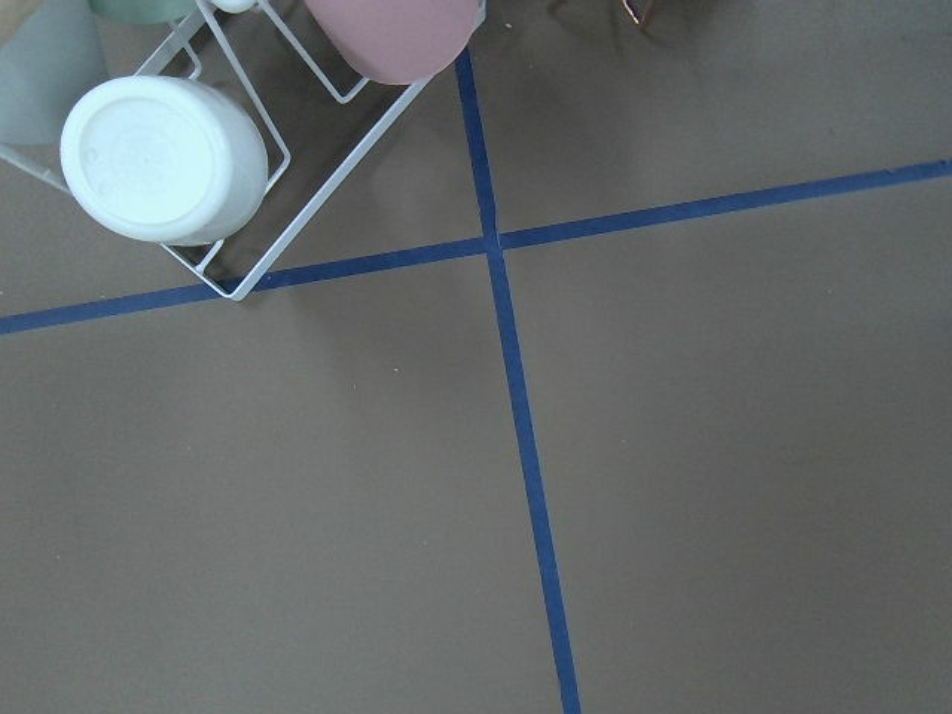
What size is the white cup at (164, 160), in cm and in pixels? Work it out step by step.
Physical size ~ 7.9 cm
Opposite edges: (62, 153), (267, 167)
Size in pixels = sqrt((267 - 62)**2 + (167 - 153)**2) = 205 px
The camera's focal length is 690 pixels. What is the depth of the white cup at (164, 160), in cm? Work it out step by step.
Depth = focal length * physical size / size in pixels = 690 * 7.9 / 205 = 26.6 cm
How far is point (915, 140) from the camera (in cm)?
40.2
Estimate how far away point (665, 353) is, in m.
0.40
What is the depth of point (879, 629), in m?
0.39
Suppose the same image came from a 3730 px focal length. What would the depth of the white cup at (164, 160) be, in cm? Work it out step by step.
Depth = focal length * physical size / size in pixels = 3730 * 7.9 / 205 = 143.7 cm
